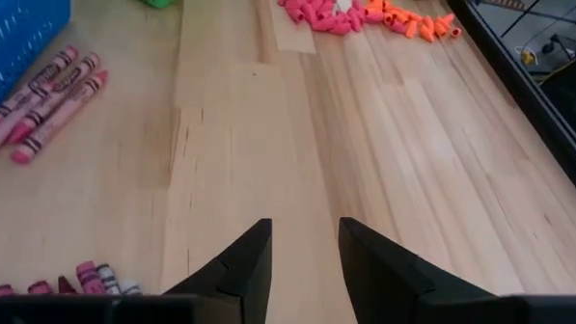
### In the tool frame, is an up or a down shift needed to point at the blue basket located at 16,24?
up

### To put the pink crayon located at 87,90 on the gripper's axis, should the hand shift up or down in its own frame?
up

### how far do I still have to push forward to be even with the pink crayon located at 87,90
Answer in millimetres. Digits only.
133

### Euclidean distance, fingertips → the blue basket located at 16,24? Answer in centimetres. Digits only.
22.7

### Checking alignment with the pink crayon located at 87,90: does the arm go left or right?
left

